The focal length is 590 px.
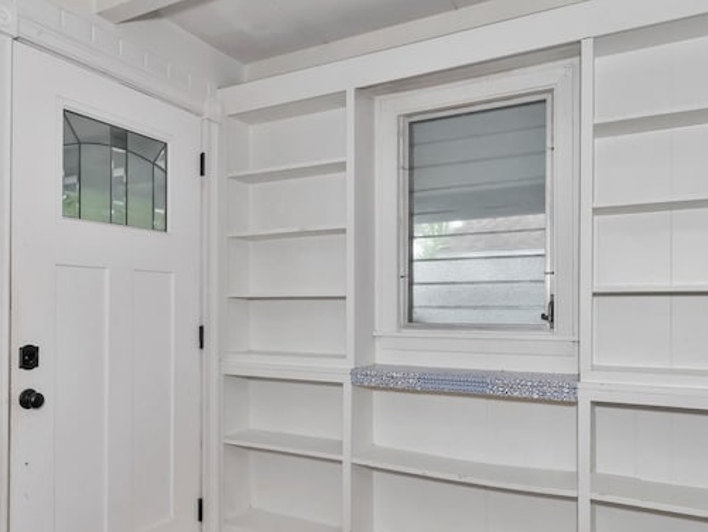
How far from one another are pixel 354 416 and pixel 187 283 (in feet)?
3.34

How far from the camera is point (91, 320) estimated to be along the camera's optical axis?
231 cm

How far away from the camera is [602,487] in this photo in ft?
7.41

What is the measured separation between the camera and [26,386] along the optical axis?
2.06 meters

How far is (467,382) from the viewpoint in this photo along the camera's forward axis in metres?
2.43

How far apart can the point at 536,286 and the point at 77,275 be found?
6.35ft

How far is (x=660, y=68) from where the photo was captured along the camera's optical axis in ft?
7.94

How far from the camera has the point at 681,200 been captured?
7.16 ft

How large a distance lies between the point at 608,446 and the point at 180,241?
208cm

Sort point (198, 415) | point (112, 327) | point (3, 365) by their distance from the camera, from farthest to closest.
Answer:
1. point (198, 415)
2. point (112, 327)
3. point (3, 365)

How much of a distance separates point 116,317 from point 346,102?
1.43m

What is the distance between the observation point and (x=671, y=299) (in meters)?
2.39

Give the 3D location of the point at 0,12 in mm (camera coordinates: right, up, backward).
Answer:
(-1225, 879, -2004)

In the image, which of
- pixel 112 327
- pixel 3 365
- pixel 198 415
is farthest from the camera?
pixel 198 415

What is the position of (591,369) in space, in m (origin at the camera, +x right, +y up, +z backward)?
(0.90, -0.40, -2.28)

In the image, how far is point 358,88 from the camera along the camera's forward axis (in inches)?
109

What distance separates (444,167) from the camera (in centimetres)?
286

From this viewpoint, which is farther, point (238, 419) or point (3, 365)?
point (238, 419)

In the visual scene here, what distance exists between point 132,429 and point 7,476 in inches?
22.4

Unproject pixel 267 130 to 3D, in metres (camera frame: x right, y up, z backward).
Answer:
(-0.48, 0.74, -3.26)

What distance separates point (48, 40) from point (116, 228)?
0.75 m

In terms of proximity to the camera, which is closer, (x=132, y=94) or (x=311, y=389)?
(x=132, y=94)
